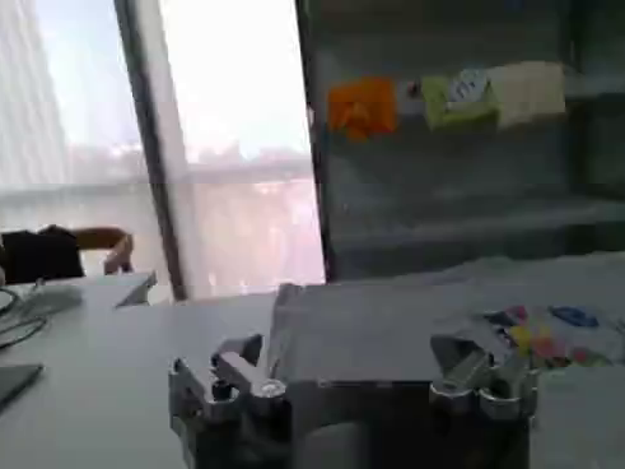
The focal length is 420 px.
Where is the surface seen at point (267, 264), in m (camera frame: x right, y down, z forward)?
(-0.196, 0.133, 1.872)

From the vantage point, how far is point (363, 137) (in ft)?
3.795

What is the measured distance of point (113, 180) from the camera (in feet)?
6.138

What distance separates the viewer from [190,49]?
1.704 meters

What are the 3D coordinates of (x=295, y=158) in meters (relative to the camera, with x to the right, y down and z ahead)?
(-0.067, -0.314, 1.754)

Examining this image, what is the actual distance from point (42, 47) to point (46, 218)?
0.727 meters

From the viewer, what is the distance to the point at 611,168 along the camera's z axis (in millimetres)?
1308

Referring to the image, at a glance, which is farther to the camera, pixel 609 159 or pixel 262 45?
pixel 262 45

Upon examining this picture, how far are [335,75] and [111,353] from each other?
125.7 cm

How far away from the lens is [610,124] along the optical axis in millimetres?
1290

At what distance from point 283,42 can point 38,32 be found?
1.019 m

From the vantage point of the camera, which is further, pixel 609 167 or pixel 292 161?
pixel 292 161

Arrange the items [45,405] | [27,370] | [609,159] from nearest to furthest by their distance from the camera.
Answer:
[45,405] → [27,370] → [609,159]

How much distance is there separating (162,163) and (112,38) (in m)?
0.534

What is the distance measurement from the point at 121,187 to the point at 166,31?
68.4 centimetres

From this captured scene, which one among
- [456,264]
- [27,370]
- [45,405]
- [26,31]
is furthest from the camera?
[26,31]

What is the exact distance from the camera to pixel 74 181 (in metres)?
1.883

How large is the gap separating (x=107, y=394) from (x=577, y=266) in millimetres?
662

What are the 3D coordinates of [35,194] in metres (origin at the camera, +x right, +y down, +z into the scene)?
(-1.248, -0.180, 1.907)

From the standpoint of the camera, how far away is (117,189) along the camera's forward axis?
1878 mm

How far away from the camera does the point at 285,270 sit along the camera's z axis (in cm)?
187.0

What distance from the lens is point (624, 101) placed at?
1220 mm

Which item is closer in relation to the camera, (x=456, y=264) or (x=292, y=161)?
(x=456, y=264)
